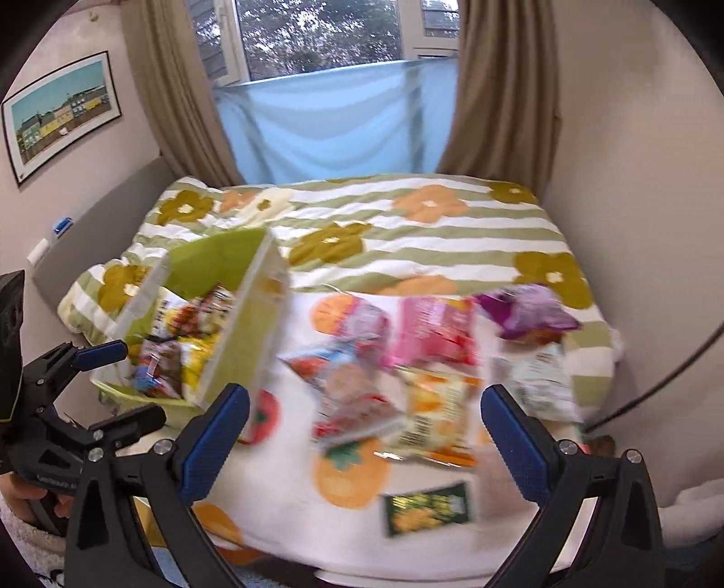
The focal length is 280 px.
dist the point at (175, 167) to the fruit-print worktop at (294, 511) = 168.3 cm
the point at (407, 435) camera depth = 23.9 cm
the fruit-print worktop at (294, 511) z distance from camera = 23.1 cm
farther of the point at (175, 167) and the point at (426, 309) = The point at (175, 167)
the point at (578, 347) vs the point at (186, 118) nearer = The point at (578, 347)
camera range to the point at (191, 128) = 102.2 cm
the point at (304, 144) range from camera = 126.0 cm
